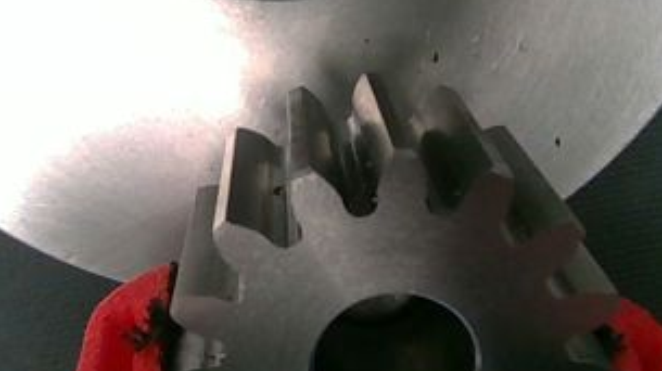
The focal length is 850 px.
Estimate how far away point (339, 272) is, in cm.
7.5
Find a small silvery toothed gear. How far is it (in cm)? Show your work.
Location: (339, 302)
Edges: (178, 279), (599, 350)
Size in the image = sqrt((599 - 178)^2 + (350 - 279)^2) = 427 px
Real size ≈ 4.0 cm
Distance from the camera = focal length * real size / size in the image = 850 * 4.0 / 427 = 8.0 cm
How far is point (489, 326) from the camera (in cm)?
7.7
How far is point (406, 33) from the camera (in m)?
0.115
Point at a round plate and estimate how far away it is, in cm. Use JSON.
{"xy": [64, 81], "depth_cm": 11.3}
